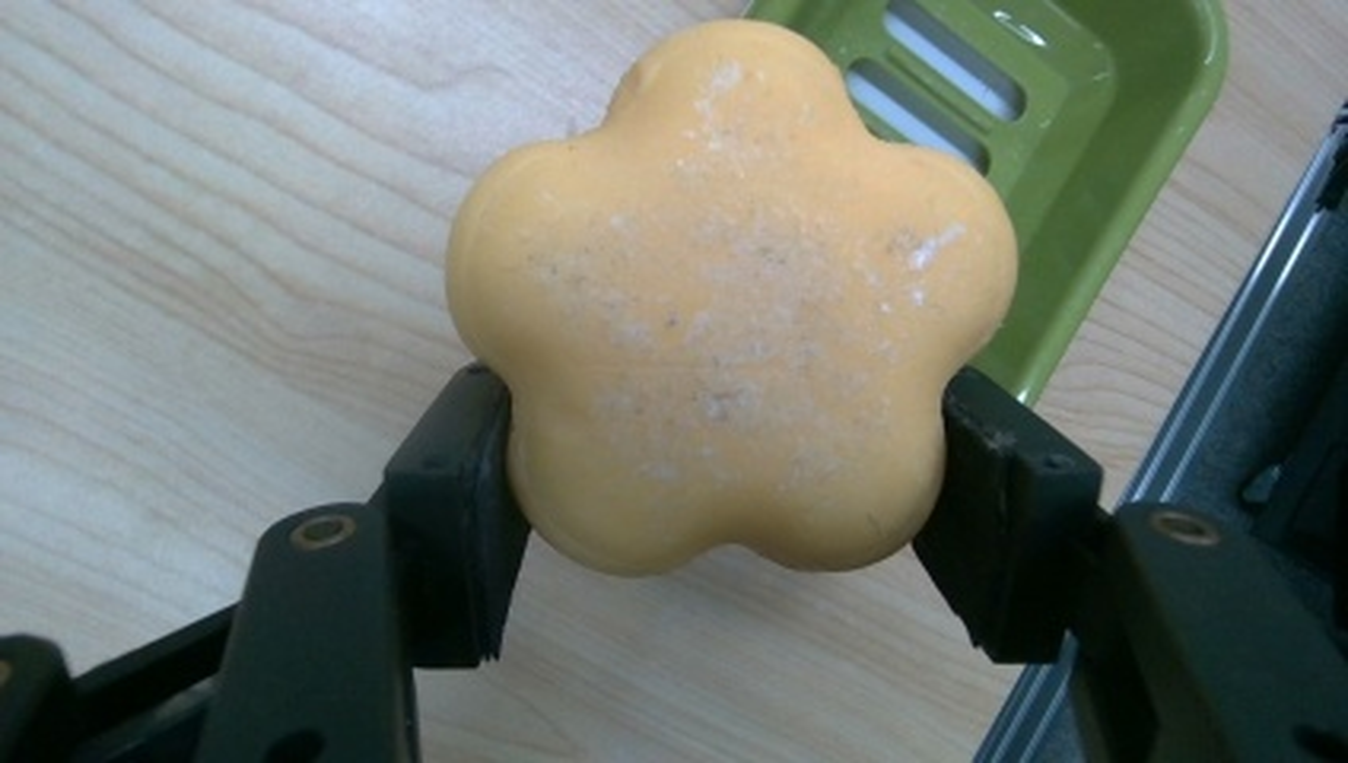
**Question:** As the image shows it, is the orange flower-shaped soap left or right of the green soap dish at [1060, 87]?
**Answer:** left

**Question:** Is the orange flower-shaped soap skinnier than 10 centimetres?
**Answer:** yes

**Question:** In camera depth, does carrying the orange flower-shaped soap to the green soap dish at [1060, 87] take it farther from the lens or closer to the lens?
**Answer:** farther

